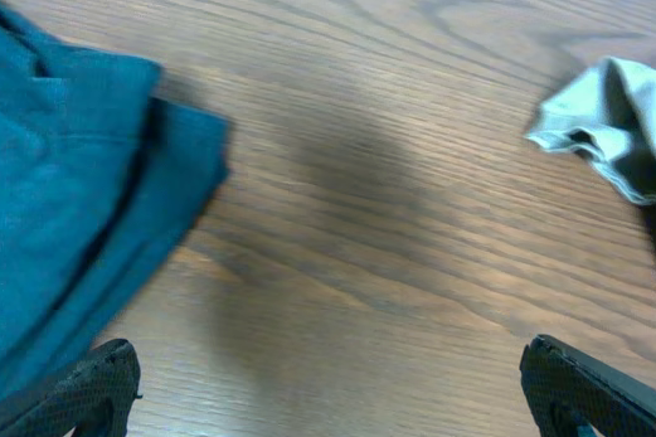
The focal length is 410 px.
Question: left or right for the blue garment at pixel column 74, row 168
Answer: left

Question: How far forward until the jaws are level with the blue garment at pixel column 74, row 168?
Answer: 0.096 metres

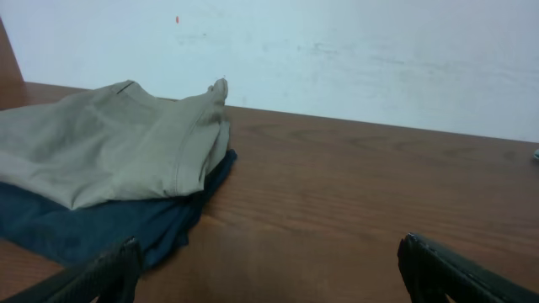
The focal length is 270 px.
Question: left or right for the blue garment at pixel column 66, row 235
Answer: left

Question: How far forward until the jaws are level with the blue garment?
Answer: 0.109 metres

